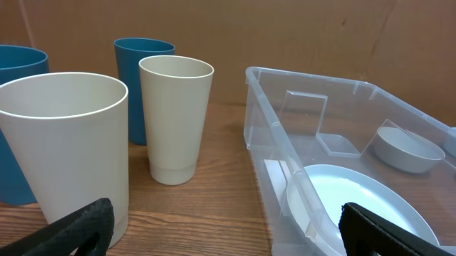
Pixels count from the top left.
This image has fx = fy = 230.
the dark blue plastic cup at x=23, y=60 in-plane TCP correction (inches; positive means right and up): (-9.3, 1.1)
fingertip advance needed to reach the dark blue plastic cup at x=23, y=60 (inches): 7.9
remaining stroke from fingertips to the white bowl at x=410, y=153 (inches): 9.9
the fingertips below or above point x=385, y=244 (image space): above
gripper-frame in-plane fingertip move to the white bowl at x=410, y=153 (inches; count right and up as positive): (11.8, -5.2)
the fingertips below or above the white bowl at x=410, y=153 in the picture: below
